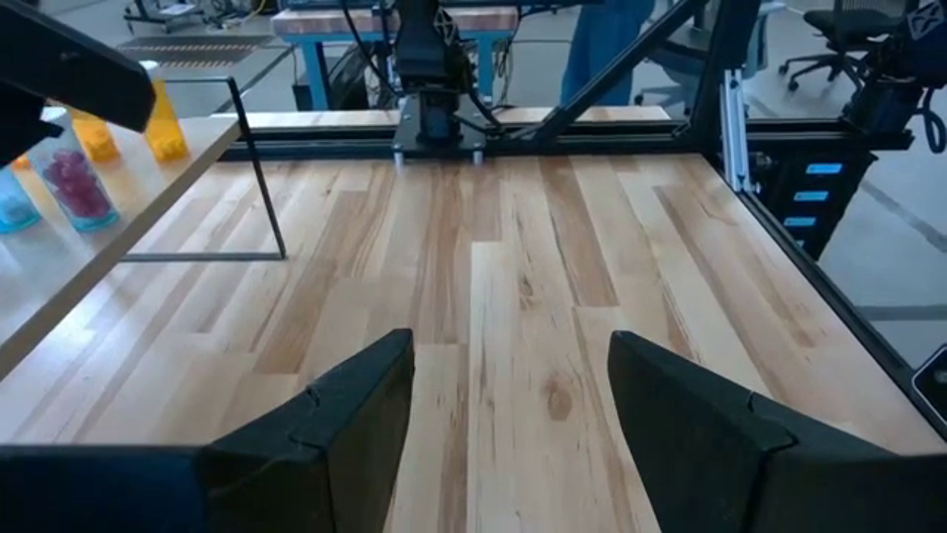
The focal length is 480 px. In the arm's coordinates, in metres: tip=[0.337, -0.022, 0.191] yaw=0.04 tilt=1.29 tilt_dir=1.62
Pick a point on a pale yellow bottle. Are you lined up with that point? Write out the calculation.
Pale yellow bottle: at (163, 132)
Spot straight below the gripper: below the image
Gap right in the image ~ -0.232 m
Gap up in the image ~ 0.249 m
Image right, in the arm's axes = (cos(yaw), sin(yaw)) = (cos(0.04), sin(0.04)) = (0.999, 0.040)
Image up, in the arm's axes = (-sin(yaw), cos(yaw)) = (-0.040, 0.999)
Move = gap right * image right + gap up * image up = -0.232 * (0.999, 0.040) + 0.249 * (-0.040, 0.999) = (-0.242, 0.239) m
Target = tip + move = (0.337, -0.022) + (-0.242, 0.239) = (0.095, 0.217) m
Distance to move = sqrt((-0.242)**2 + 0.239**2) = 0.340 m
Lined up (within 0.02 m)? 0.340 >= 0.02, so no
